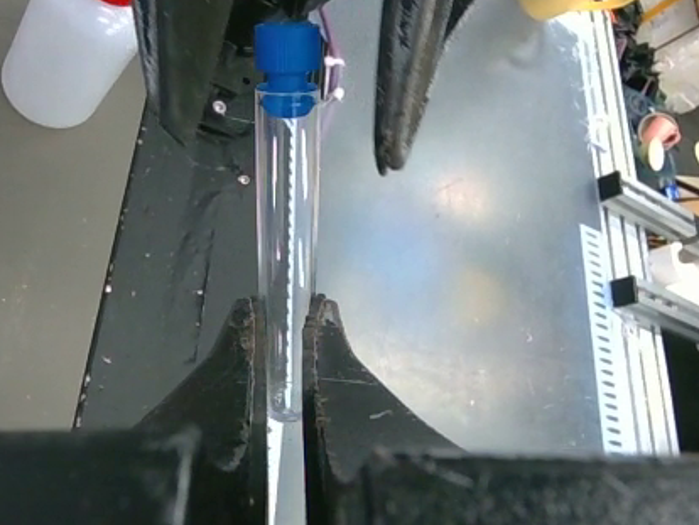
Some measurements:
Operator: Need depth of the spot at pixel (76, 83) from the camera. Tell me briefly.
Robot: The spot at pixel (76, 83) sits 0.34 m from the camera.
Operator: distance the spot at pixel (613, 284) and the spot at pixel (245, 265)
Answer in a sentence.
Robot: A straight line from the spot at pixel (613, 284) to the spot at pixel (245, 265) would be 0.45 m long.
Operator: What's the spatial distance between the spot at pixel (181, 171) and the spot at pixel (68, 341)? Answer in a sentence.
Robot: The vector from the spot at pixel (181, 171) to the spot at pixel (68, 341) has a length of 0.14 m.
